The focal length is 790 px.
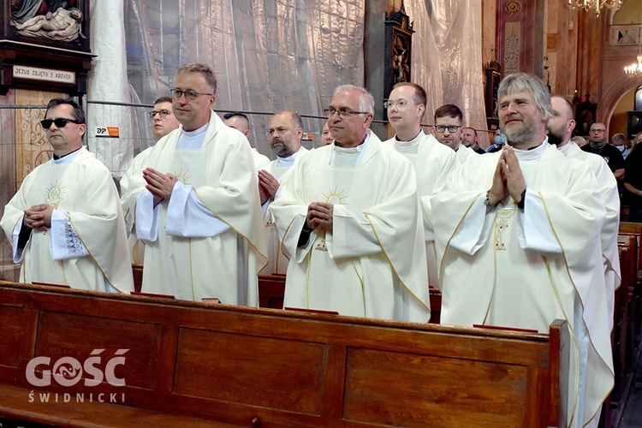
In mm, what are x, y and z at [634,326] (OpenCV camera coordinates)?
(2711, 973, 6844)

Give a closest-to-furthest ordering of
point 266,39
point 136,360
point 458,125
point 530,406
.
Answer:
1. point 530,406
2. point 136,360
3. point 458,125
4. point 266,39

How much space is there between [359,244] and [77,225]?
5.56ft

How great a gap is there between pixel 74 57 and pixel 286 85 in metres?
3.52

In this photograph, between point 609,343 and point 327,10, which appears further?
point 327,10

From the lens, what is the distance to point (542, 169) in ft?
12.5

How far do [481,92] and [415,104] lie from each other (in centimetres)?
1158

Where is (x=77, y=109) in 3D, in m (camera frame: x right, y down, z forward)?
(-1.47, -0.63, 4.77)

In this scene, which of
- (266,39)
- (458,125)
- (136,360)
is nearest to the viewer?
(136,360)

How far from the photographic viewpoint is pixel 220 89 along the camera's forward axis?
8992 mm

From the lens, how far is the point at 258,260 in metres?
4.70

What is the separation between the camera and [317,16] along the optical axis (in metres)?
10.7

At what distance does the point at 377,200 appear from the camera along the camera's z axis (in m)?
4.23

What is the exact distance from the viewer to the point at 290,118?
6375 millimetres

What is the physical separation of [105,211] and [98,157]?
291 centimetres

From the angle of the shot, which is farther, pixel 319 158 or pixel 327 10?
pixel 327 10

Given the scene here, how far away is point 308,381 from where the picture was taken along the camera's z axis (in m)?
3.11

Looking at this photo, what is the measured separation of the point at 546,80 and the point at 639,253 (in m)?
16.0

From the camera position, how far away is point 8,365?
144 inches

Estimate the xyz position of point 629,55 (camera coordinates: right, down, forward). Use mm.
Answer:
(11322, -5826, 29062)

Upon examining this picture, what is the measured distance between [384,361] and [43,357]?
5.36 ft

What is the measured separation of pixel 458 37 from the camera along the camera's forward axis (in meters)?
15.5

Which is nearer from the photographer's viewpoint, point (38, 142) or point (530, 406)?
point (530, 406)
